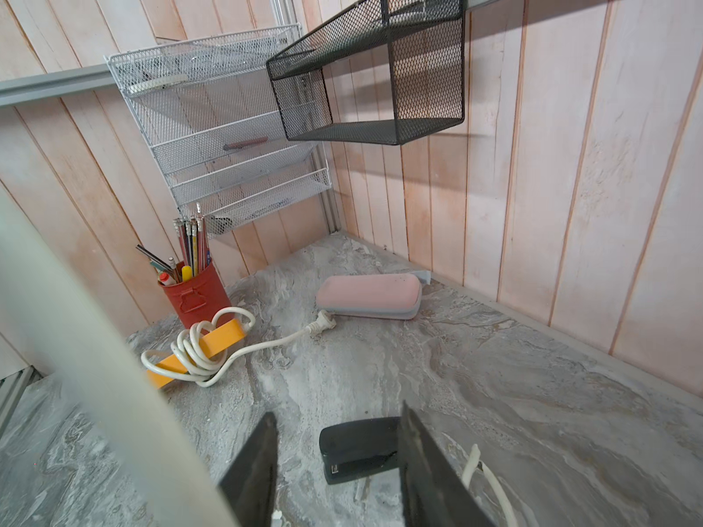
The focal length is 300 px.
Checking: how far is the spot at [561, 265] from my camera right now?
15.4 inches
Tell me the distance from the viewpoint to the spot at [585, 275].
14.6 inches
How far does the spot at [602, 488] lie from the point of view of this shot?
10.1 inches
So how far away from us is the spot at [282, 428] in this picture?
14.1 inches
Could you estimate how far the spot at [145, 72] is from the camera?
17.4 inches
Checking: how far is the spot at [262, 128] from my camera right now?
25.7 inches
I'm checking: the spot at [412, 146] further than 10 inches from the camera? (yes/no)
yes
